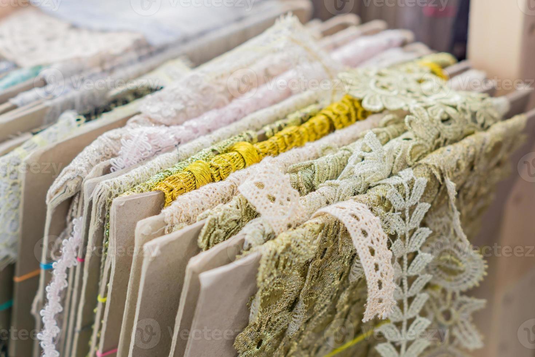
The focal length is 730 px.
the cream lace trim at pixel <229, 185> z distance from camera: 0.672 m
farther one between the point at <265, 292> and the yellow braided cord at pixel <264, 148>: the yellow braided cord at pixel <264, 148>
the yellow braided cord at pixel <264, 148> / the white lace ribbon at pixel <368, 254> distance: 0.161 m
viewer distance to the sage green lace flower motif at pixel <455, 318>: 0.832 m
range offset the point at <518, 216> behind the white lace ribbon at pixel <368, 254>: 0.315 m
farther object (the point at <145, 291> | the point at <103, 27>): the point at <103, 27>
